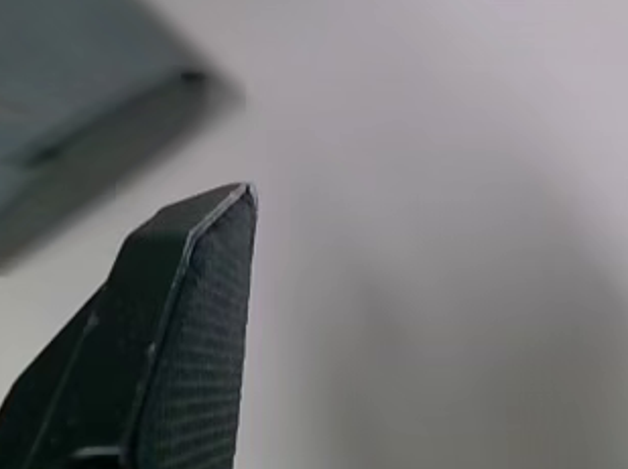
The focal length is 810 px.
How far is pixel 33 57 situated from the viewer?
0.163 meters

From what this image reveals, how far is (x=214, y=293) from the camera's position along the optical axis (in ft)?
0.264

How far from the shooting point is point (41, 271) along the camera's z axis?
6.79 inches

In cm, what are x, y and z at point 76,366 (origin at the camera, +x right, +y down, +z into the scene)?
(-1.9, 1.0, 6.7)

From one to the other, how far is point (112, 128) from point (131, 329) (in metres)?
0.109

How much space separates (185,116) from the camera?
0.187 metres

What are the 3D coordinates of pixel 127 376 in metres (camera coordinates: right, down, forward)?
(-0.015, 0.011, 0.065)

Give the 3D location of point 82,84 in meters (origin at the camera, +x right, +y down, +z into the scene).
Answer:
(-0.047, -0.031, 0.163)

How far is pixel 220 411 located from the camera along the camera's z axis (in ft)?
0.265

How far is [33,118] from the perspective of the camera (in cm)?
15.7

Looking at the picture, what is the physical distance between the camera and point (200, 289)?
76mm

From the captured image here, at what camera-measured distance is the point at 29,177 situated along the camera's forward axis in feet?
0.519

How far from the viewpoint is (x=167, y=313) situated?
0.229ft
